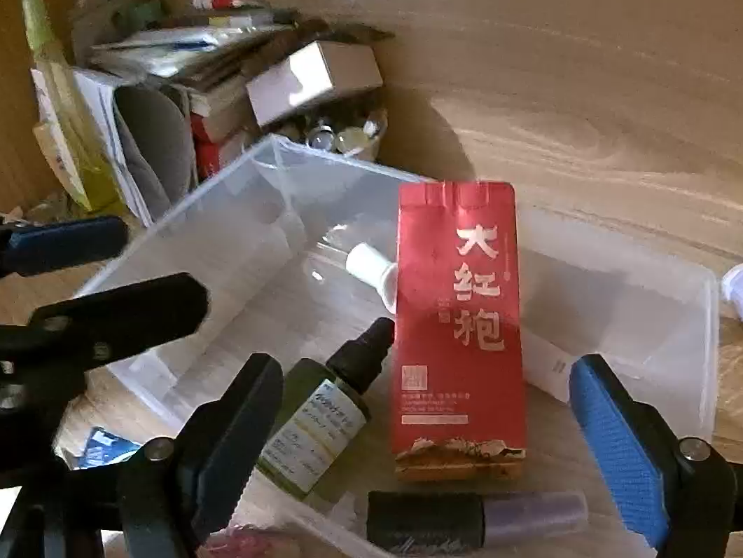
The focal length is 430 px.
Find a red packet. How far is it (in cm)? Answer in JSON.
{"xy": [456, 373], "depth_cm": 17.3}
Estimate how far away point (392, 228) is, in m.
0.245
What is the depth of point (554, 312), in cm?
23.1
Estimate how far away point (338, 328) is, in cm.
24.1
